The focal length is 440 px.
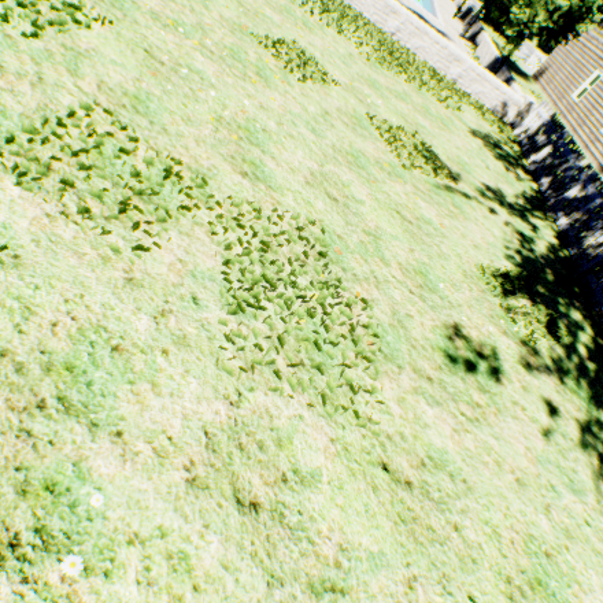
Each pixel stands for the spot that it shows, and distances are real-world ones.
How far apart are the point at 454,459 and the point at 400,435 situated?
0.60 meters

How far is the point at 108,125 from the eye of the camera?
437 centimetres

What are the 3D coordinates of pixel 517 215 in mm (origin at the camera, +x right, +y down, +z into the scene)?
(4626, -1845, 9272)

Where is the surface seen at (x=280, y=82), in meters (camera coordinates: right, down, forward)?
(-0.35, -3.62, 7.17)

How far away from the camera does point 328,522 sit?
3.05 m

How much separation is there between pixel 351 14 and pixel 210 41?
25.9ft

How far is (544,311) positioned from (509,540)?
4.30m

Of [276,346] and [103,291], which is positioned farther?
[276,346]

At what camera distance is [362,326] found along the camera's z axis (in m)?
4.46

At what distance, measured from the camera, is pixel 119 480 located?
2570 millimetres

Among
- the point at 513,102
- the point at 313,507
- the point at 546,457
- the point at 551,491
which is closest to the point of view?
the point at 313,507

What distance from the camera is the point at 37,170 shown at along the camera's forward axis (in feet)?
11.6

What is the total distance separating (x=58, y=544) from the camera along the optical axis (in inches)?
89.1

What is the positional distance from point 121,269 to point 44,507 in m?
1.73

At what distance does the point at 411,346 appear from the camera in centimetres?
470

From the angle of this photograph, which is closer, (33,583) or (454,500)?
(33,583)

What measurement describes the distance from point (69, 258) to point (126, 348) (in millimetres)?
844

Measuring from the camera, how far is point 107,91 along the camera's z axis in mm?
4699

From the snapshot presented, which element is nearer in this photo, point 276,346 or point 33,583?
point 33,583

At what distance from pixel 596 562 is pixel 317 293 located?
3.65 meters

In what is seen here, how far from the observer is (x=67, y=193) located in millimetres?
3609

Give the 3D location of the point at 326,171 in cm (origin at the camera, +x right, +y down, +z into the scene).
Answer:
(36, -183, 611)

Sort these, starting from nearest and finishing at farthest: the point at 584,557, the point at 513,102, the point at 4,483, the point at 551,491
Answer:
the point at 4,483 < the point at 584,557 < the point at 551,491 < the point at 513,102
